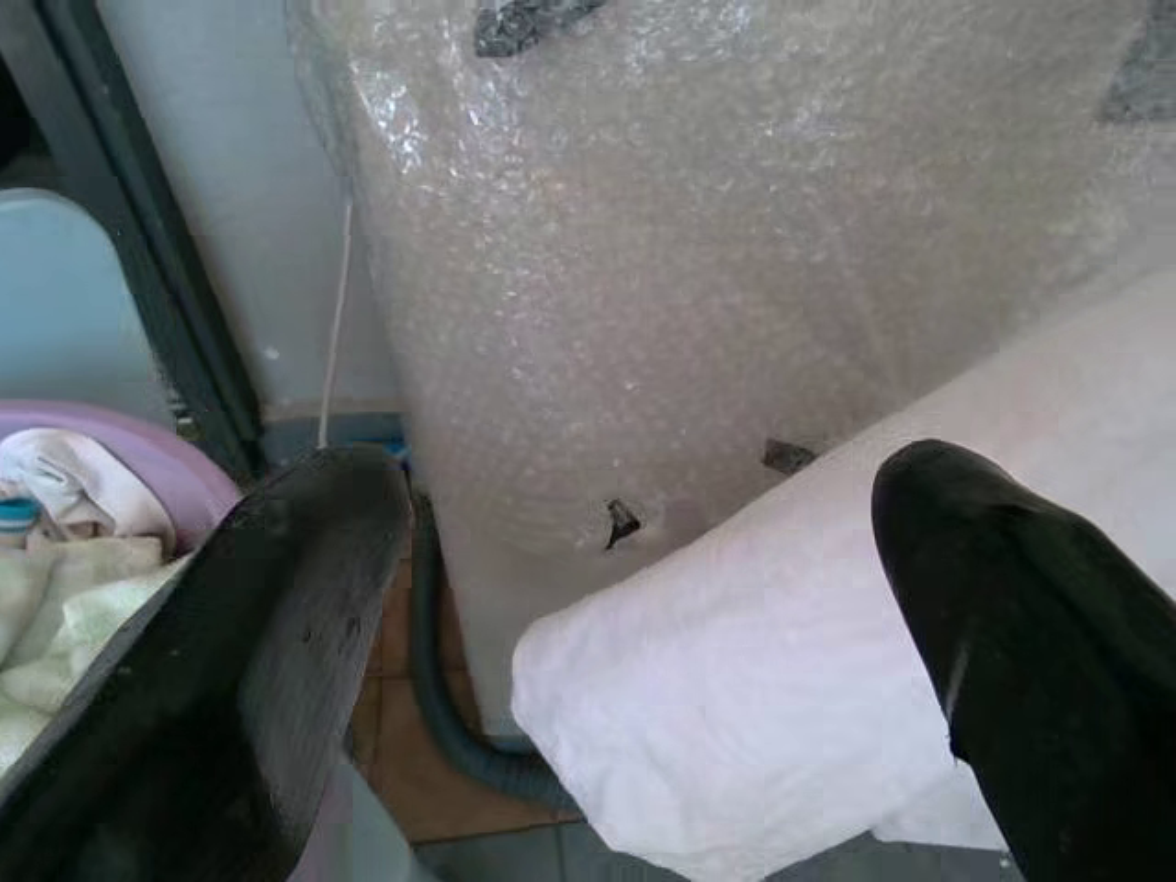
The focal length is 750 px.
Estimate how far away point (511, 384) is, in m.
0.374
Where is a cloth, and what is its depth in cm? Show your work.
Position in the image: (87, 495)
Edge pixels: (61, 529), (113, 458)
Span in pixels = √((113 − 61)² + (529 − 458)²) = 88 px
Actual span ≈ 4.4 cm
Distance = focal length × actual span ÷ span in pixels = 750 × 4.4 ÷ 88 = 37.5 cm
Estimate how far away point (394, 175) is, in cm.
32.6
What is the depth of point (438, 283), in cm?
35.2
